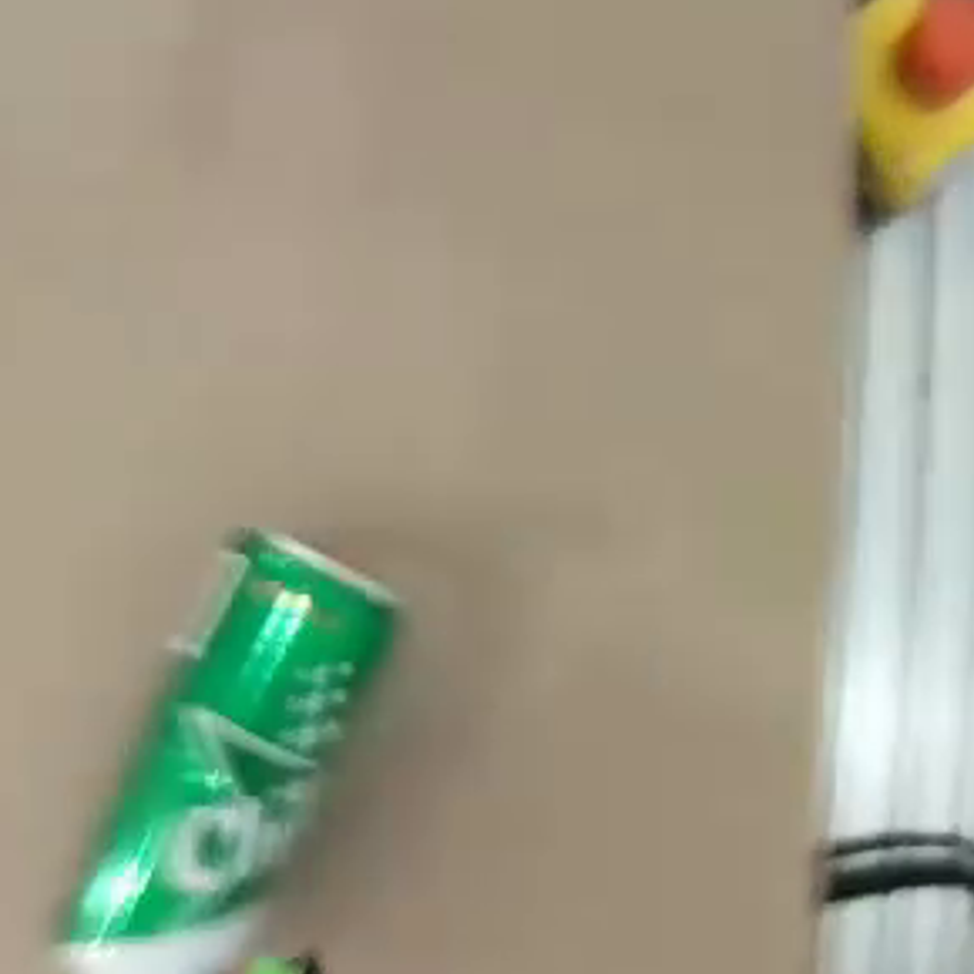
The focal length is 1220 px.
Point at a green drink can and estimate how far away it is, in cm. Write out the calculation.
Position in the image: (283, 646)
Edge pixels: (140, 744), (306, 818)
Apparent size = √((306 − 140)² + (818 − 744)²) = 182 px
Physical size ≈ 4.8 cm
Distance = focal length × physical size / apparent size = 1220 × 4.8 / 182 = 32.2 cm
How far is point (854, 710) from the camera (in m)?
0.49
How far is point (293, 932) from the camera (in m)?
0.35
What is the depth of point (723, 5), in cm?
38.8
